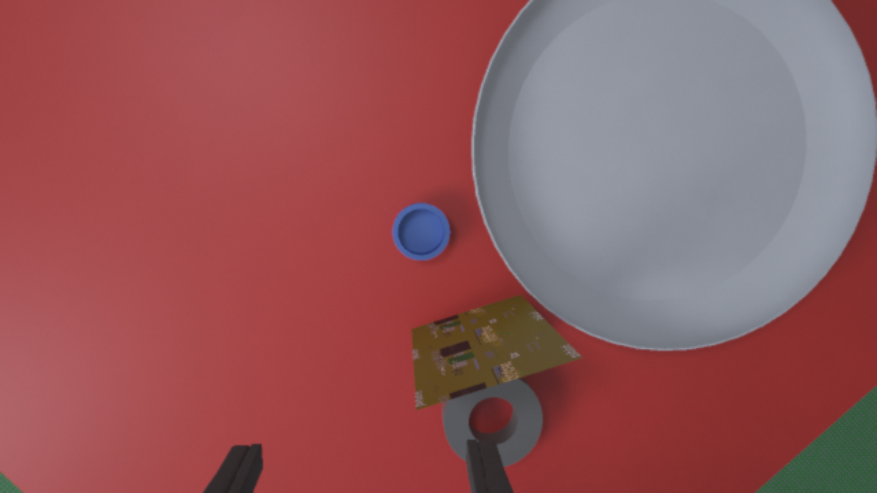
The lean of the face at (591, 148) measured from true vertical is 90 degrees.
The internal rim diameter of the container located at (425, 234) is 0.029 metres.
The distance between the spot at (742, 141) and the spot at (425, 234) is 0.213 metres.
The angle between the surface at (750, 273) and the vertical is 66 degrees.
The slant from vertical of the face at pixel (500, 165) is 65 degrees.
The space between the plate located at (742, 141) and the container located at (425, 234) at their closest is 0.023 metres.
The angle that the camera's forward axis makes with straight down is 7 degrees.
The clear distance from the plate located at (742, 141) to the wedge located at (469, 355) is 0.005 metres.
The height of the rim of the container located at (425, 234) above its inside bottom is 0.011 metres.
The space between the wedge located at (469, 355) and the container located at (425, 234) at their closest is 0.043 metres.
